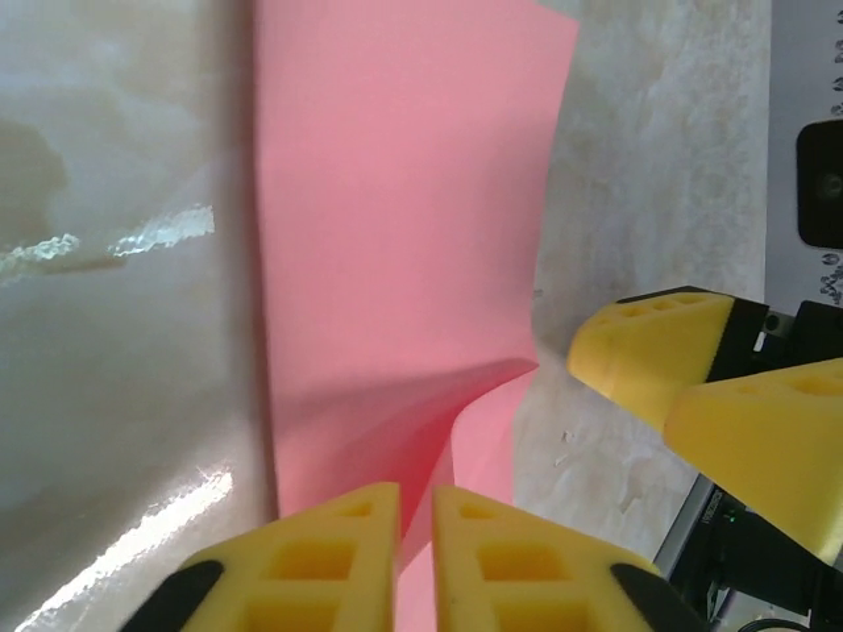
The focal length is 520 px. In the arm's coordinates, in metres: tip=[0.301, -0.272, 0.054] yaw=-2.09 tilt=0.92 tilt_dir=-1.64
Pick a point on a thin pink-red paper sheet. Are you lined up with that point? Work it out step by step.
Thin pink-red paper sheet: pixel (408, 111)
Spot straight below the gripper: (287, 457)
Offset right in the image: about 0.039 m
Offset up in the image: about 0.085 m
Image right, in the arm's axes = (cos(yaw), sin(yaw)) = (cos(-2.09), sin(-2.09)) = (-0.496, -0.868)
Image up, in the arm's axes = (-sin(yaw), cos(yaw)) = (0.868, -0.496)
Move = offset right * image right + offset up * image up = 0.039 * (-0.496, -0.868) + 0.085 * (0.868, -0.496) = (0.054, -0.076) m
New position = tip + move = (0.301, -0.272) + (0.054, -0.076) = (0.355, -0.348) m
Distance to move = sqrt(0.054^2 + (-0.076)^2) = 0.093 m
Lined up (within 0.02 m)? 0.093 >= 0.02, so no
